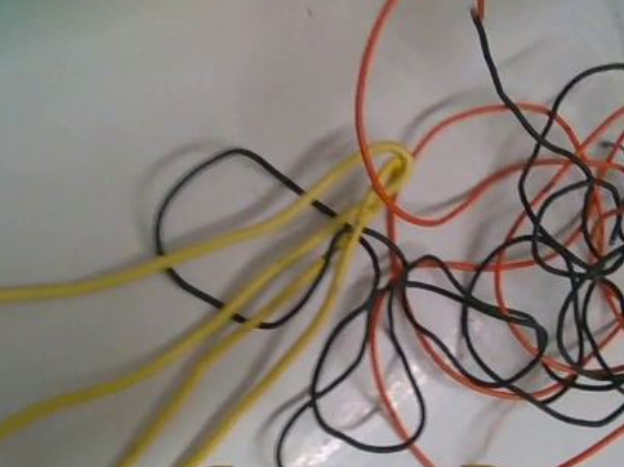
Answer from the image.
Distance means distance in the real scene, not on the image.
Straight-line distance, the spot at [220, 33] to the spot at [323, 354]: 8.9 cm.
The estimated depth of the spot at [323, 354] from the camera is 16.3 cm.
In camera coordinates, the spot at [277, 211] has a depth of 16.4 cm.
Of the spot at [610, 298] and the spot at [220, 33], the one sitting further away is the spot at [610, 298].
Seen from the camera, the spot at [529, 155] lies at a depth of 19.6 cm.
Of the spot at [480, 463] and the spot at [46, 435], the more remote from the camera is the spot at [480, 463].
